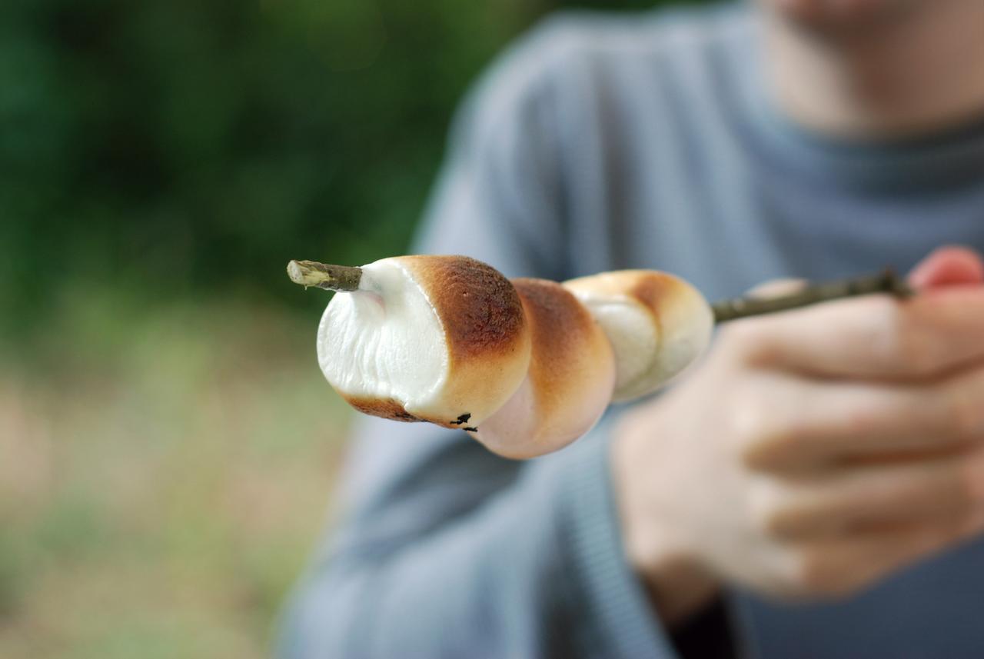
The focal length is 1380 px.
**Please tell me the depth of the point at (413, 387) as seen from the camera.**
around 8.3 inches

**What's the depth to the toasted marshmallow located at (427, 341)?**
around 8.4 inches

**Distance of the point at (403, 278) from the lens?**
around 8.4 inches

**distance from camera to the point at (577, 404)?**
around 9.2 inches

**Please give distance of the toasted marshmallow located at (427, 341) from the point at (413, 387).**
around 0.3 inches

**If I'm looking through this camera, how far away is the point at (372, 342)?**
around 8.7 inches

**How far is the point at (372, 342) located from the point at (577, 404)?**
around 1.5 inches

